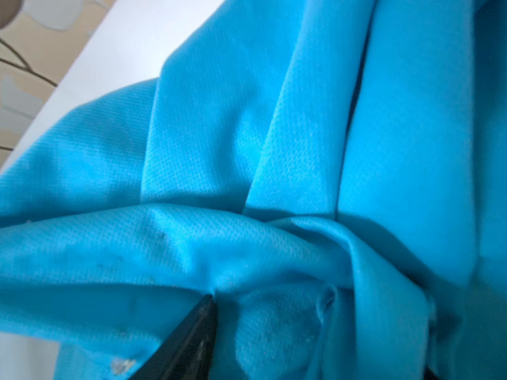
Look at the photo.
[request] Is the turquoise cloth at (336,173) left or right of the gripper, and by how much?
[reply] 2.1 cm to the right.
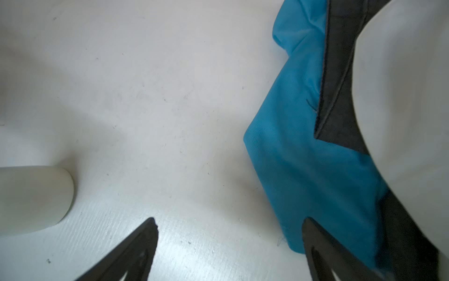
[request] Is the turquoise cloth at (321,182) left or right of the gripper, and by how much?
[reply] 8.6 cm to the right.
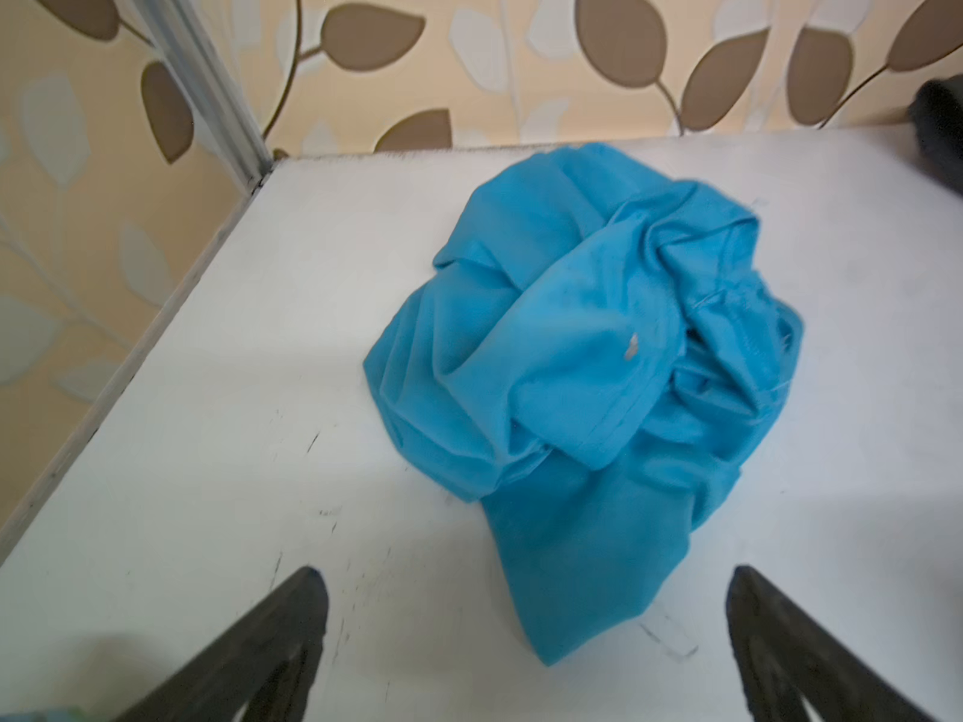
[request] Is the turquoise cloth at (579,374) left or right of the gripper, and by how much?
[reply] 2.7 cm to the right.
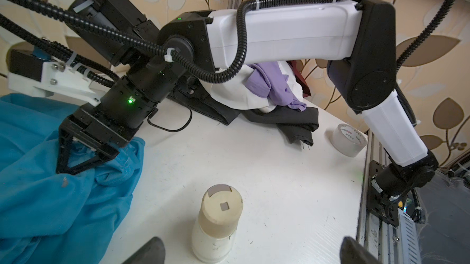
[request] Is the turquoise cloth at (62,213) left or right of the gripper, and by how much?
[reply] 23.6 cm to the left.
